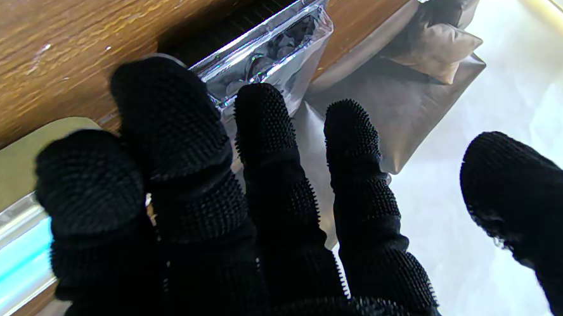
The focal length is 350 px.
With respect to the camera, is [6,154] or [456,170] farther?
[456,170]

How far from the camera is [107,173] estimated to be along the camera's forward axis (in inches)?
2.42

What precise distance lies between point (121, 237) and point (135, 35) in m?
0.164

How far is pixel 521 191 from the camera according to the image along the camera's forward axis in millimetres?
69

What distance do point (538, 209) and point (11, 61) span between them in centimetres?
20.0

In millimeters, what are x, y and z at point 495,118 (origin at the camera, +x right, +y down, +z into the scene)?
(426, -80, 675)

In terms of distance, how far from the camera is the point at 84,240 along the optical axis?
0.069m

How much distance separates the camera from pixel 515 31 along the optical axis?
77.1cm

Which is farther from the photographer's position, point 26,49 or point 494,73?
point 494,73

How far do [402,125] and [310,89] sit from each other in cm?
17.7

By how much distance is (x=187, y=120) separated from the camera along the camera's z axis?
0.065 m

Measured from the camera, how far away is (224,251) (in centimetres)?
7.8

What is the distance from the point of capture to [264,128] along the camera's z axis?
112 millimetres

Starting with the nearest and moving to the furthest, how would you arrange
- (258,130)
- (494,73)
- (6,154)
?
(258,130), (6,154), (494,73)

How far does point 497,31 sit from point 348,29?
460 mm

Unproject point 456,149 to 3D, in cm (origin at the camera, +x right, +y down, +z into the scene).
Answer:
(31.6, -1.6, 62.0)

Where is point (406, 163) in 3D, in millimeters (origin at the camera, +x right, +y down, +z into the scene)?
(212, 7, 588)

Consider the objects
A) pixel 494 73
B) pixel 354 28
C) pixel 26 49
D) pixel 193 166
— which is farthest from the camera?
pixel 494 73

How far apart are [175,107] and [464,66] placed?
778 millimetres

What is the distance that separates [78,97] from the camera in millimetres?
204

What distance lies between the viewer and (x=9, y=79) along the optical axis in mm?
161

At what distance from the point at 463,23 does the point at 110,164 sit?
0.865 metres

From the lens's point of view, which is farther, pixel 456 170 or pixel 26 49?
pixel 456 170
